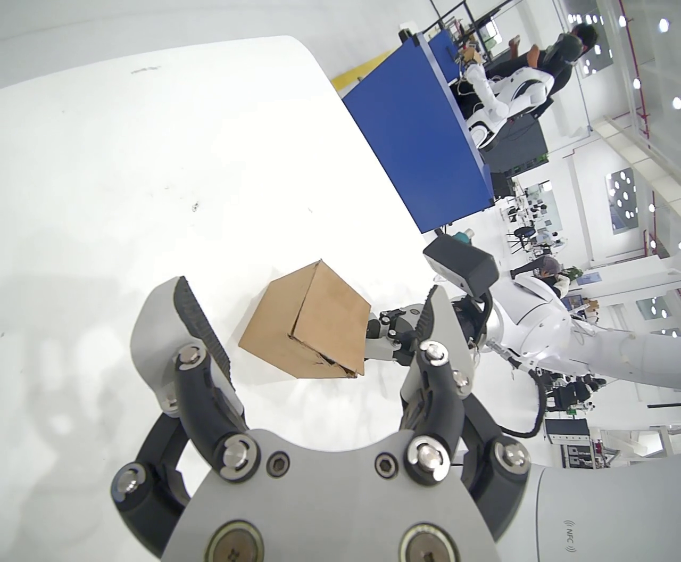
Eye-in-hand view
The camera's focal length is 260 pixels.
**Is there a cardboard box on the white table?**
Yes, a brown cardboard box is sitting on the white table.

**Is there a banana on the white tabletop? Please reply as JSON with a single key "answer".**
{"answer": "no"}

**Before I do anything, I need to know how wide the item near (308,330) is. Reply in plain English.**
Around 4.6 inches across.

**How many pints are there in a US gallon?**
There are 8 pints in a US gallon.

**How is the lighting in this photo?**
Bright, with the white tabletop nearly washed out.

